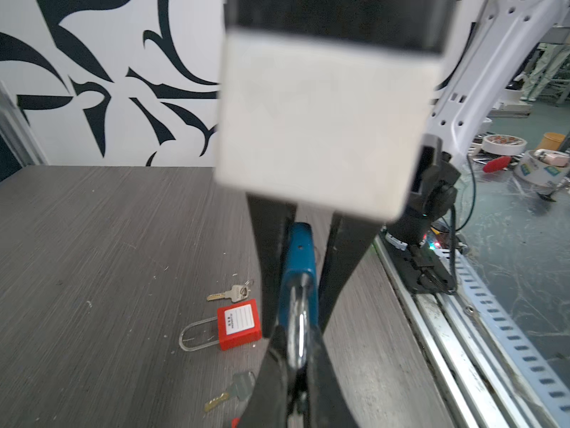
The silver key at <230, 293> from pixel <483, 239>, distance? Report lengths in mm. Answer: about 431 millimeters
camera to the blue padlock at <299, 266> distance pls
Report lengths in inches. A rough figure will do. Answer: about 4 inches
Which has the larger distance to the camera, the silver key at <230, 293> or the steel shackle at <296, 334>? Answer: the silver key
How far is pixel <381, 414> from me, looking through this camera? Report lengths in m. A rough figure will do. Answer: about 0.23 meters
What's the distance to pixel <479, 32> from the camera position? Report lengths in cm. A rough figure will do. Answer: about 27 centimeters
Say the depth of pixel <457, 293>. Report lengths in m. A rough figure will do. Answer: about 0.33 meters
